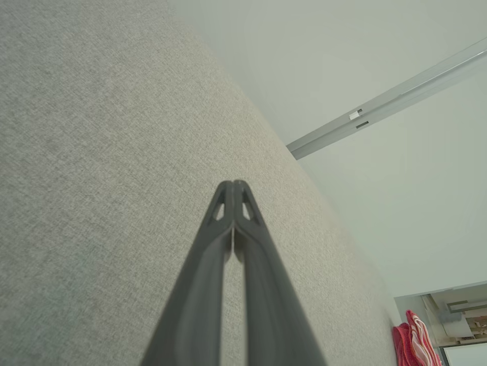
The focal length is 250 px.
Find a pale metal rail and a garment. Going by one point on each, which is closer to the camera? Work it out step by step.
Pale metal rail: at (408, 97), depth: about 65.3 cm
Garment: at (412, 340), depth: about 44.6 cm
Compare the depths: 44.6 < 65.3
Answer: garment
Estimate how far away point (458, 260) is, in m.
0.974
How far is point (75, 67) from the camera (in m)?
0.174
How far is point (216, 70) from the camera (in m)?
0.361
